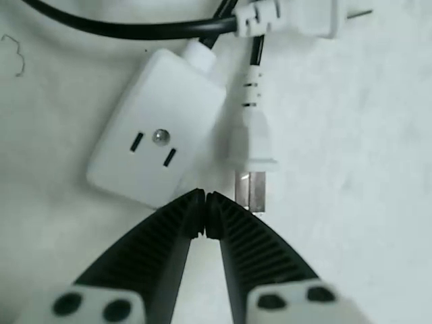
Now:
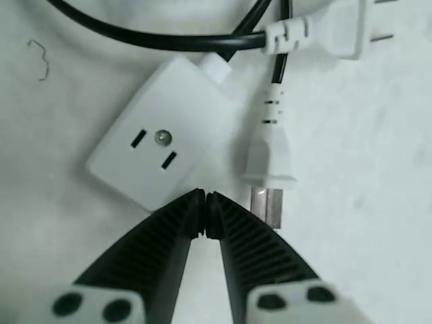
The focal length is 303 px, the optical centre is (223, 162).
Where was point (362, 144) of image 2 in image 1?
[344, 124]
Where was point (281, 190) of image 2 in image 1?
[263, 173]
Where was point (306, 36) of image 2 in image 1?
[278, 17]
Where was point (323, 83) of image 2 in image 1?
[302, 64]
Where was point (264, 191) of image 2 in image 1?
[247, 175]
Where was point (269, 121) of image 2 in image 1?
[249, 104]
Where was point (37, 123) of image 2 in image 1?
[19, 119]
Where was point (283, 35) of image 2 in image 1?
[254, 17]
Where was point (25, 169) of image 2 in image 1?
[12, 165]
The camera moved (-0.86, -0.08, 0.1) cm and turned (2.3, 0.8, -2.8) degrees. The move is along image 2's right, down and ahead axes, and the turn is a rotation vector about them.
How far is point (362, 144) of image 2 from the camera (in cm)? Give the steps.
Match in image 1: (344, 124)
Lens distortion: small
Without the rotation = (344, 124) rotated by (-2.3, -0.8, 2.8) degrees = (340, 142)
Disparity in x = 340 − 362 = -22 px
Pixels from centre = 340 − 223 = 117 px
Depth = (focal length × move right − pixels from centre × move ahead) / disparity = (303 × (-0.86) − 117 × 0.1) / (-22) = (-260.58 − 11.7) / (-22) = -272.28 / (-22) = 12.4 cm
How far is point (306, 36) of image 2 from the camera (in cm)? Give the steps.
Match in image 1: (278, 17)
Lens distortion: small
Without the rotation = (278, 17) rotated by (-2.3, -0.8, 2.8) degrees = (279, 35)
Disparity in x = 279 − 306 = -27 px
Pixels from centre = 279 − 223 = 56 px
Depth = (focal length × move right − pixels from centre × move ahead) / disparity = (303 × (-0.86) − 56 × 0.1) / (-27) = (-260.58 − 5.6) / (-27) = -266.18 / (-27) = 9.9 cm
